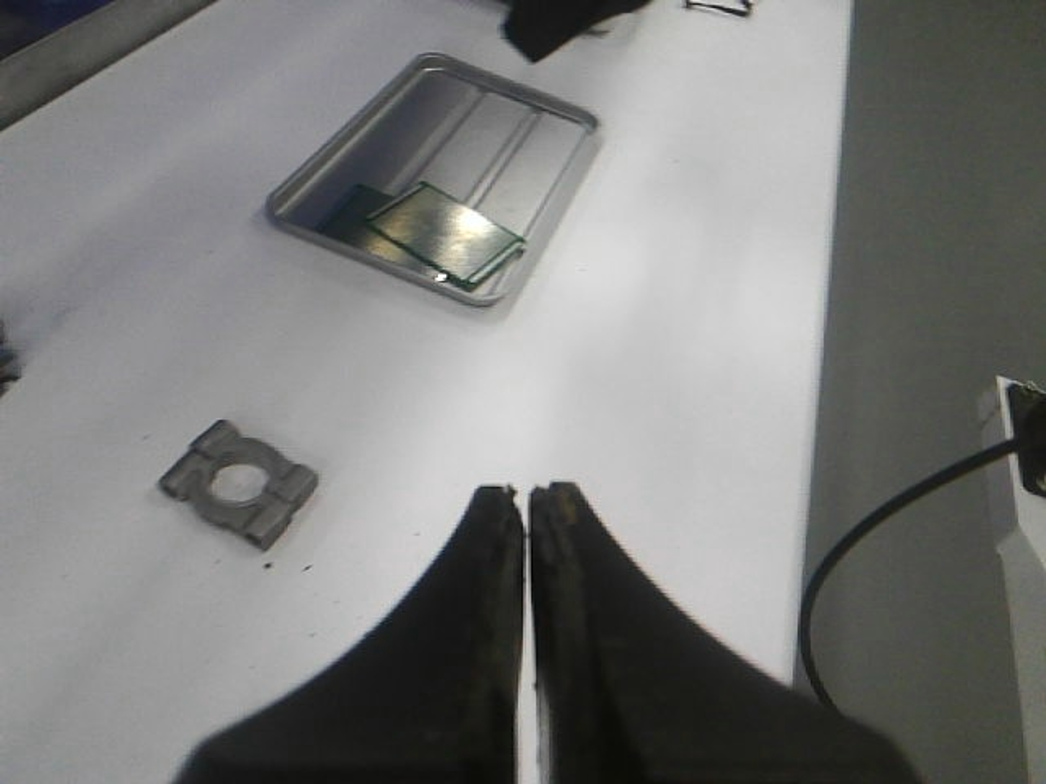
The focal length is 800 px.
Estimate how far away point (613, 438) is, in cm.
40.2
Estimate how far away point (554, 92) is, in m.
0.627
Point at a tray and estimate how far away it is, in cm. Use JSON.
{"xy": [499, 146], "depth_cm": 55.6}
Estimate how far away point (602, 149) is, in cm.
58.5
